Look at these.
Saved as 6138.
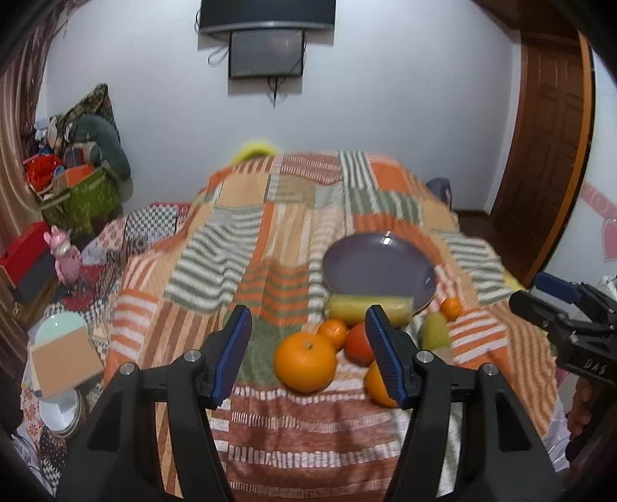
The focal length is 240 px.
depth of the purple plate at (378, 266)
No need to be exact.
About 392 millimetres from the camera.
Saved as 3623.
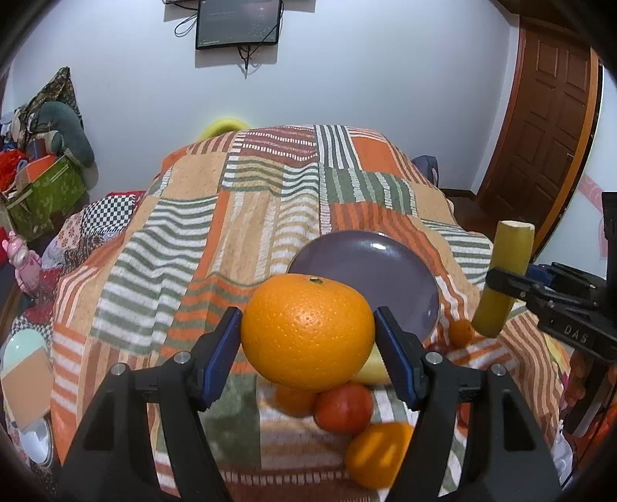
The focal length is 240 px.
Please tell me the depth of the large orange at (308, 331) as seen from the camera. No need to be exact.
90 millimetres.
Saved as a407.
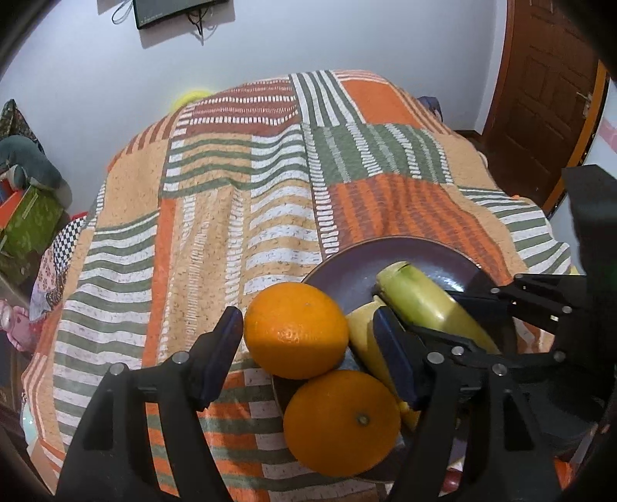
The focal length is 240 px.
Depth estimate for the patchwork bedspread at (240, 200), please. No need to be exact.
Maybe 256 millimetres.
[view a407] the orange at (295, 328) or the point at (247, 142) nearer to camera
It's the orange at (295, 328).
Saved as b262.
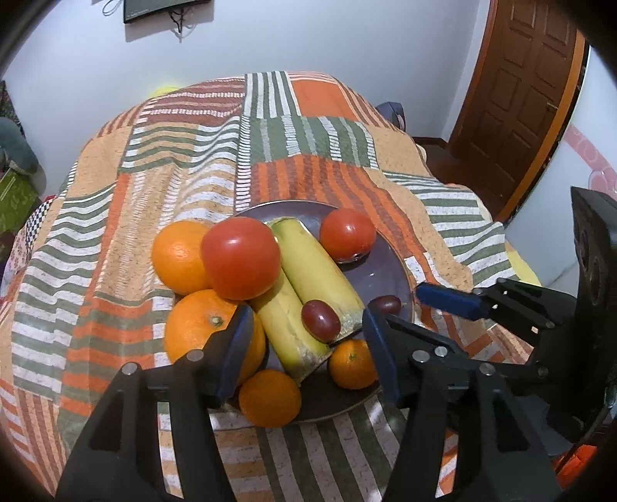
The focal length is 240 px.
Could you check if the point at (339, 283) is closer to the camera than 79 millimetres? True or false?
false
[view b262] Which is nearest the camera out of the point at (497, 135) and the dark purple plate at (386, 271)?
The dark purple plate at (386, 271), by the look of it.
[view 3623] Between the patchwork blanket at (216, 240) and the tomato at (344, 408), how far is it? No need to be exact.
About 281 millimetres, straight-line.
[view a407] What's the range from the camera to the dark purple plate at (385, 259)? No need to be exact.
187 millimetres.
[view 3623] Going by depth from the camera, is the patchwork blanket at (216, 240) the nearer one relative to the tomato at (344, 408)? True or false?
false
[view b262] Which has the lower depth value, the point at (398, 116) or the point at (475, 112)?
The point at (398, 116) is nearer the lens.
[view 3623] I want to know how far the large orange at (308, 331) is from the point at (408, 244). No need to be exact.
Around 322 millimetres, point to point.
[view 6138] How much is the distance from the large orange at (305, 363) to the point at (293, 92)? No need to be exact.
About 1353 millimetres apart.
